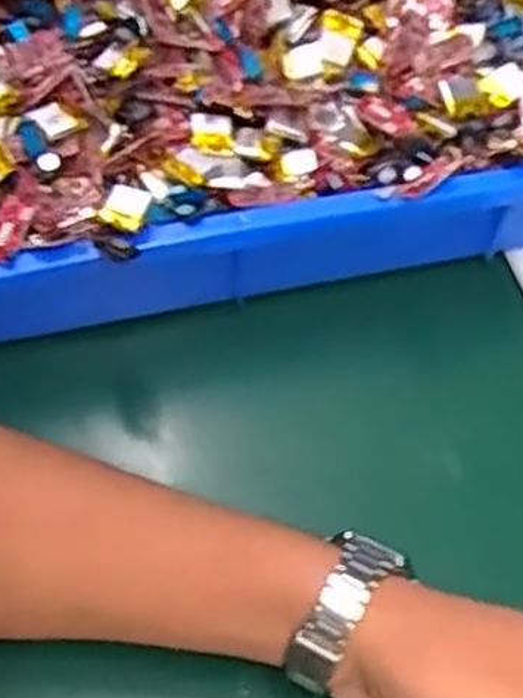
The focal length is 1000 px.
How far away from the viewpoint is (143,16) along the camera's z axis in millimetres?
458

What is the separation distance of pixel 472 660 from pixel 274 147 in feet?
0.81

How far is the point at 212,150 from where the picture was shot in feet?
1.48

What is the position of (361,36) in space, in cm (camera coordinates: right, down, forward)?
(4.7, -14.8, 50.5)

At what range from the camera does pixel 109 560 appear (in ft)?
1.14

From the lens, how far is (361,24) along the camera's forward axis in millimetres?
502

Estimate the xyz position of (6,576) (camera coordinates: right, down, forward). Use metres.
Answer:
(-0.092, 0.082, 0.351)

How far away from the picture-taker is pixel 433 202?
1.455 ft

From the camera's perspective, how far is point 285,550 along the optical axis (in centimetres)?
34.0

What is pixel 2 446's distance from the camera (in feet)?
1.19

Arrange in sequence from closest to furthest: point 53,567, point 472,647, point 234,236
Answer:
1. point 472,647
2. point 53,567
3. point 234,236

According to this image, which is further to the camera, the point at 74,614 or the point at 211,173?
the point at 211,173

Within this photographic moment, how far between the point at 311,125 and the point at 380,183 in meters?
0.04

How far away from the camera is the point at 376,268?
1.589ft

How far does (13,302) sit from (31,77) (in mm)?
101

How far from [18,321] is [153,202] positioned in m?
0.08

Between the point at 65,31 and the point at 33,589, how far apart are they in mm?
254

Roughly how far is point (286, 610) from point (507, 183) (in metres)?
0.22

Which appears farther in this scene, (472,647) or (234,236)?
(234,236)

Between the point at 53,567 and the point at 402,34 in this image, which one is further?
the point at 402,34

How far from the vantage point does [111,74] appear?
0.45 meters

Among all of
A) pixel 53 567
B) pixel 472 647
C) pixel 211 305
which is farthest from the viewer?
pixel 211 305

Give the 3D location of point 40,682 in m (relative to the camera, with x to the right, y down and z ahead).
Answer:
(-0.086, 0.129, 0.374)
